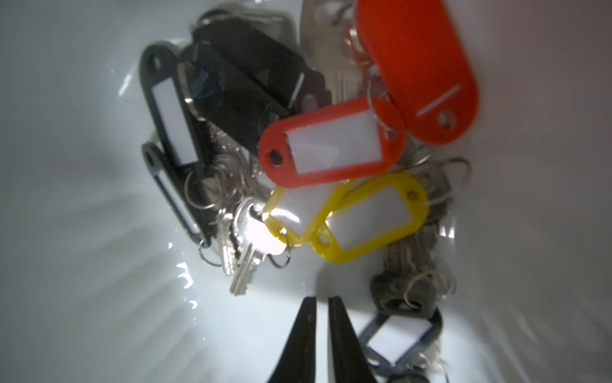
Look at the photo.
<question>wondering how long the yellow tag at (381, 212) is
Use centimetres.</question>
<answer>4.6cm</answer>
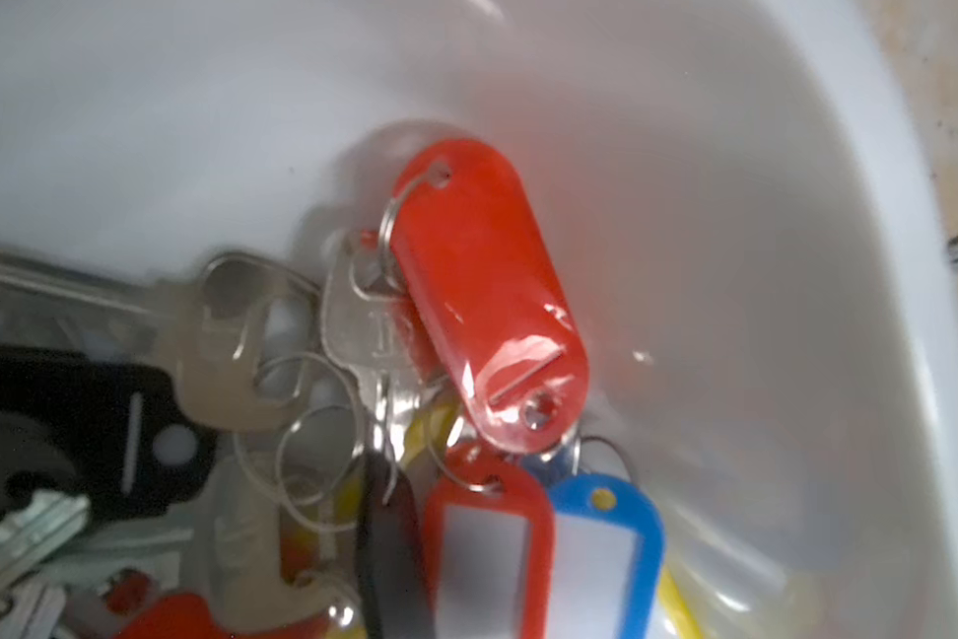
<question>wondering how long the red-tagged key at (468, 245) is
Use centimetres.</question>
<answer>4.7cm</answer>
